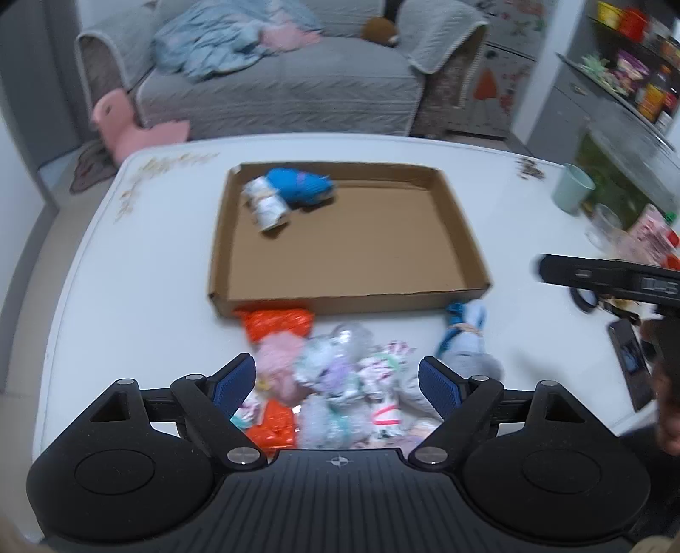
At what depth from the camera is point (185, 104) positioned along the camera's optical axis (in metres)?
0.983

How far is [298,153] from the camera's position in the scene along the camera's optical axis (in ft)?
1.666

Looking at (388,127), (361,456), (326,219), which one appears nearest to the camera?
(361,456)

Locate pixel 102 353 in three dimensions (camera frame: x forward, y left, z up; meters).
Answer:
(0.300, 0.277, -0.069)

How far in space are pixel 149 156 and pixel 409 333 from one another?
561mm

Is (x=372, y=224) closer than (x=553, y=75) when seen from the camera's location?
Yes

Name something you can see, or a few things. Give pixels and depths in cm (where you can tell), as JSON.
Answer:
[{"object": "fish bowl", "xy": [625, 158]}, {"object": "shallow cardboard tray", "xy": [463, 238], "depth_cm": 39.0}, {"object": "green cup", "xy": [572, 189], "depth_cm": 47.2}, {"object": "phone", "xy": [629, 357]}]

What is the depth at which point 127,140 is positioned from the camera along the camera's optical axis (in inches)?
36.03

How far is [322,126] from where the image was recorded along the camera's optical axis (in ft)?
3.721

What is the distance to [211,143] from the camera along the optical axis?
0.523 meters

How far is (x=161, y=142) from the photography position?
0.933 m

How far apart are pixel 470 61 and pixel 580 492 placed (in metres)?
1.376

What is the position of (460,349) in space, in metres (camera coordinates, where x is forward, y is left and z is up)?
(0.305, -0.122, -0.055)

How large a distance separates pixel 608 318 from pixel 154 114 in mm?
1507

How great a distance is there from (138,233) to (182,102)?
0.923 meters

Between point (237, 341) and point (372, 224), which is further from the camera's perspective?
point (372, 224)

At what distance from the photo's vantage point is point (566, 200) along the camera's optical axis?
1.614ft

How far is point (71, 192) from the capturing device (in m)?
1.137
